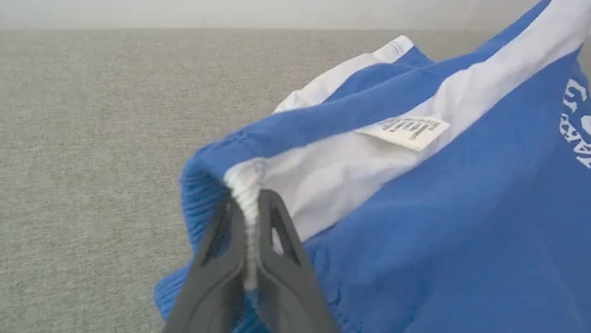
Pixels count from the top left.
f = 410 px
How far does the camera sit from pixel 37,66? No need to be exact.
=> approximately 24 cm
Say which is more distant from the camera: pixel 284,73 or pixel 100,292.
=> pixel 284,73
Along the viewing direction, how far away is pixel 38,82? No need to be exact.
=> approximately 23 cm
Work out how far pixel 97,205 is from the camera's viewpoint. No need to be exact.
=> approximately 18 cm
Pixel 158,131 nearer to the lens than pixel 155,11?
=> yes
